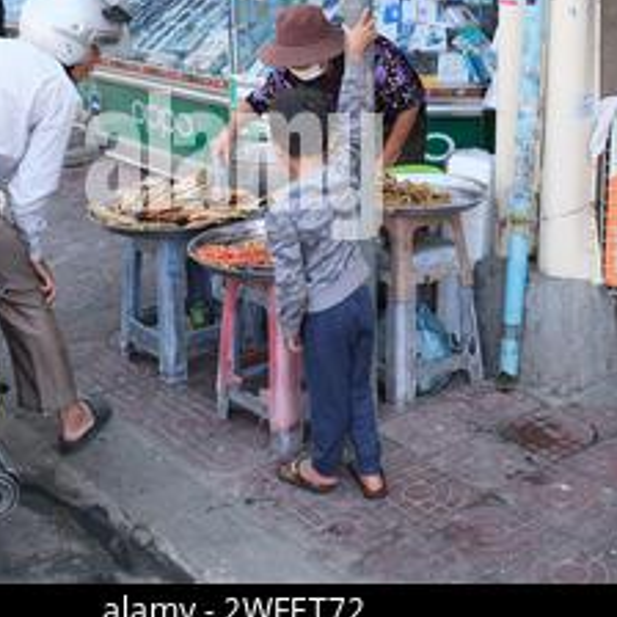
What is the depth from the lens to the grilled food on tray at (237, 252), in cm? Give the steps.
Edges: (194, 256), (270, 254)
Actual size across the view ≈ 29.0 cm
Size in pixels = √((270 - 194)² + (256 - 254)²) = 76 px
Focal length ≈ 1180 px
Distance from the camera = focal length × actual size / size in pixels = 1180 × 29.0 / 76 = 450.3 cm
